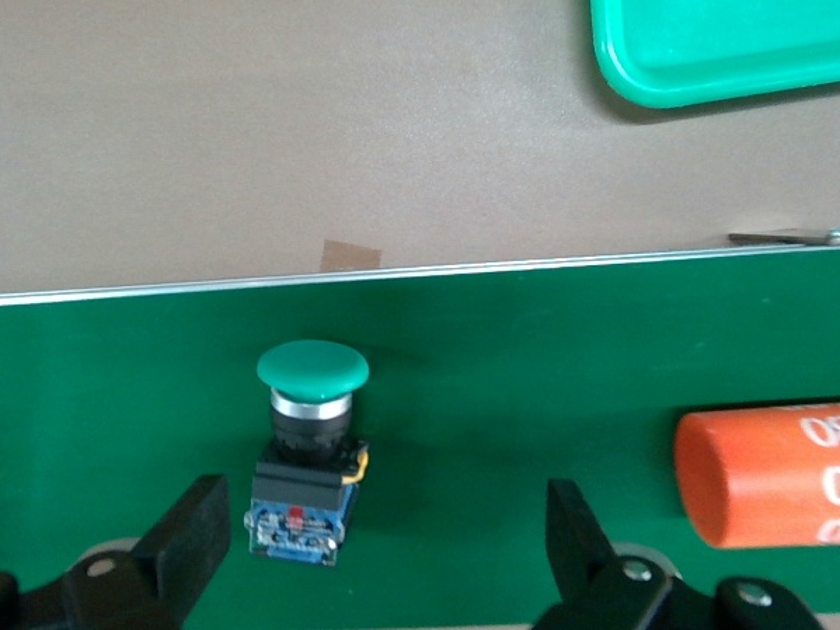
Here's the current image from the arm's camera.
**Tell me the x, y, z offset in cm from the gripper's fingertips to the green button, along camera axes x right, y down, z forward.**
(-2.9, -3.3, 2.8)

